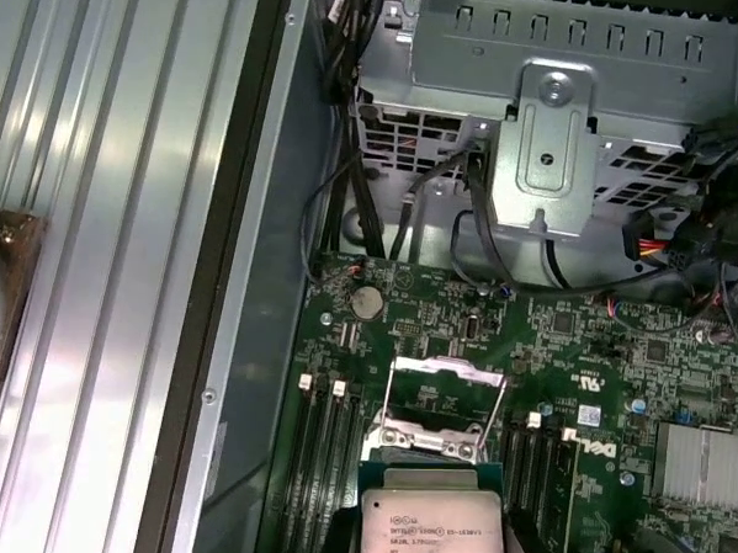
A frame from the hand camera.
Input: Depth estimate for the spot at pixel [288, 383], please.
(A) 29.4 cm (B) 9.3 cm (C) 16.5 cm (D) 5.2 cm
Output: (A) 29.4 cm
Input: Using depth, how far is the spot at pixel [288, 383] from the spot at pixel [89, 213]?
(A) 18.5 cm (B) 9.6 cm
Output: (A) 18.5 cm
Input: Of the spot at pixel [1, 92] and the spot at pixel [338, 58], which is a longer way from the camera?
(A) the spot at pixel [338, 58] (B) the spot at pixel [1, 92]
Output: (B) the spot at pixel [1, 92]
Input: Compared with the spot at pixel [656, 477], is the spot at pixel [89, 213] closer to the camera?
(A) No (B) Yes
Output: (A) No
Input: Is the spot at pixel [572, 256] nearer than 10 cm to the camera or not?
(A) No (B) Yes
Output: (A) No
